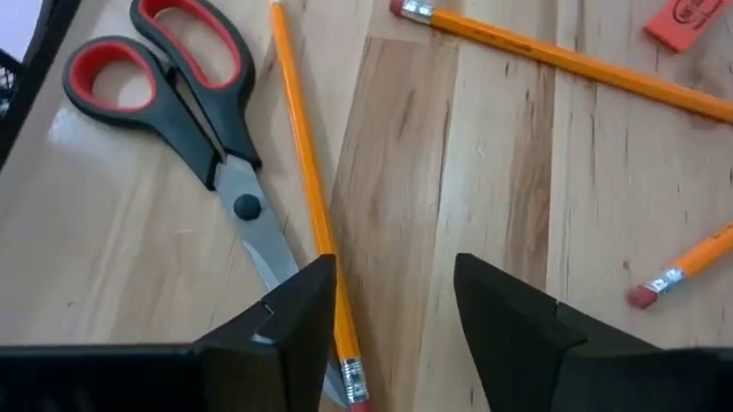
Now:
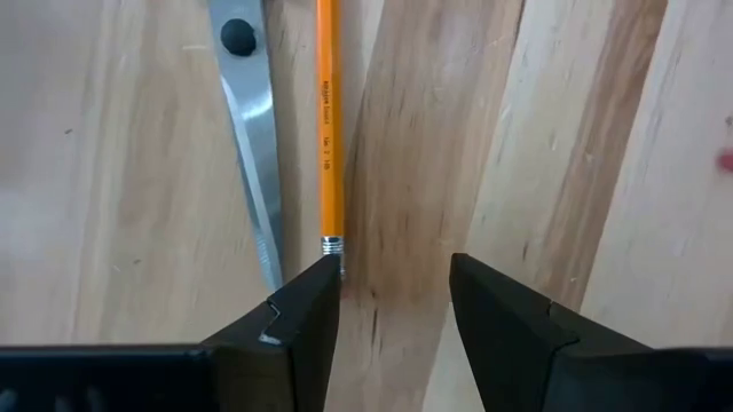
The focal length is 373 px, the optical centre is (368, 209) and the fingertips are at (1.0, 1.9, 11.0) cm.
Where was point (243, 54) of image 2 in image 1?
[252, 218]
